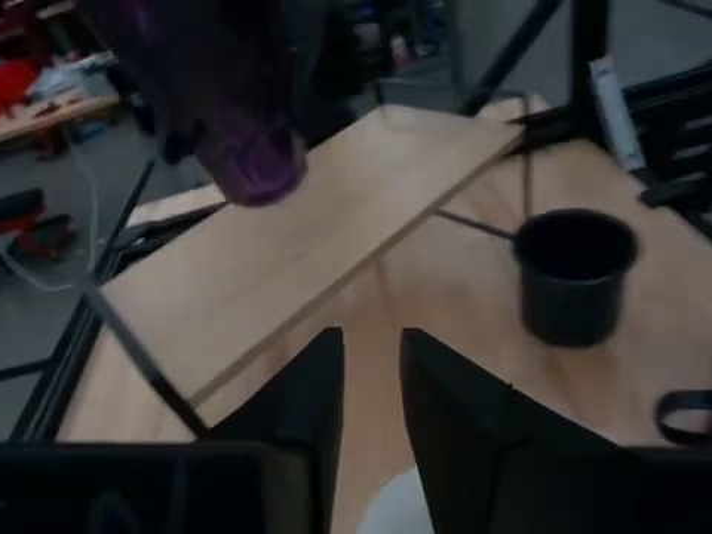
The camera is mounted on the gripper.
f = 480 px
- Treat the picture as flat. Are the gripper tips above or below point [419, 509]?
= above
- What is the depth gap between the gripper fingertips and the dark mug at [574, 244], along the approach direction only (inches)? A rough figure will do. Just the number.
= 13
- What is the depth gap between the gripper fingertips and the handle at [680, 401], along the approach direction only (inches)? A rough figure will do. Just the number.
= 7
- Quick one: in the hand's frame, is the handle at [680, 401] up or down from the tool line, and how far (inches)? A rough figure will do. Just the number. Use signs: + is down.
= 5
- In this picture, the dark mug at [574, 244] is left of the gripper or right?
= right
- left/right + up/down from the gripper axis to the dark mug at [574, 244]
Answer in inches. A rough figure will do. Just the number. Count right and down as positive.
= [8, 3]
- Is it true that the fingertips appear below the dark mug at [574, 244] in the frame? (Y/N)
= Y
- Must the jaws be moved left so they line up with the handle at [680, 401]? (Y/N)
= N
